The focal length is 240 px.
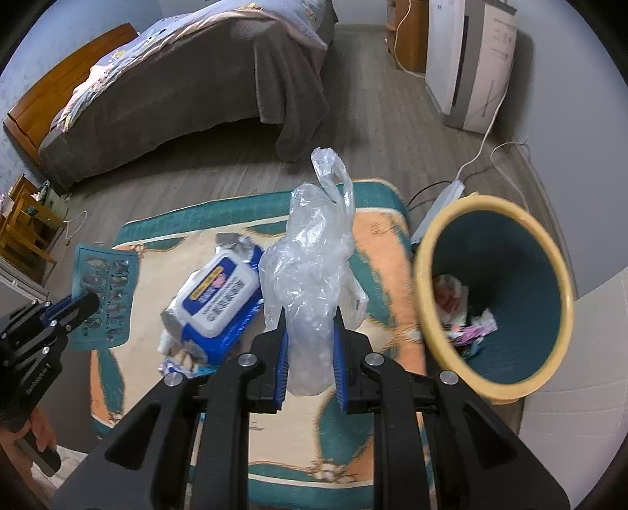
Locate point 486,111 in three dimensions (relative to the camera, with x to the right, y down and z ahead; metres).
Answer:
(0.662, -0.550, 0.602)

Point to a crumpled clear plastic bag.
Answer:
(314, 259)

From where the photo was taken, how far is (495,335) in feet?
1.10

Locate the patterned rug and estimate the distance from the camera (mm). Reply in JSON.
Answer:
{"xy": [377, 235], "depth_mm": 287}

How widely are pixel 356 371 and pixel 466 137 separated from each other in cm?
98.1

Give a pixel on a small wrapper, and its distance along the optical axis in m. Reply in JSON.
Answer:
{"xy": [177, 365], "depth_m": 0.248}

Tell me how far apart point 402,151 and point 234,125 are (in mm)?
692

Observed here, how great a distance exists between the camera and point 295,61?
513 mm

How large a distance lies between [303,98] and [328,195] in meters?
0.66

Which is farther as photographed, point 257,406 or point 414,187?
point 414,187

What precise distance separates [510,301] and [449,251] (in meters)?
0.17

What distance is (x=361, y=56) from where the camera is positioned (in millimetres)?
1204

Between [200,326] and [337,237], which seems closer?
[337,237]

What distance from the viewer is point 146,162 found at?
35.48 inches

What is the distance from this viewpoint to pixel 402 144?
2.291 ft

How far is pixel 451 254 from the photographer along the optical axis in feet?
1.12

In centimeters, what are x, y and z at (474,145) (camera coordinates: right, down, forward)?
(60.6, -41.3, 67.1)

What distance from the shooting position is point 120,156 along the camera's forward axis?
81.2cm

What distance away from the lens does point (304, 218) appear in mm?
125
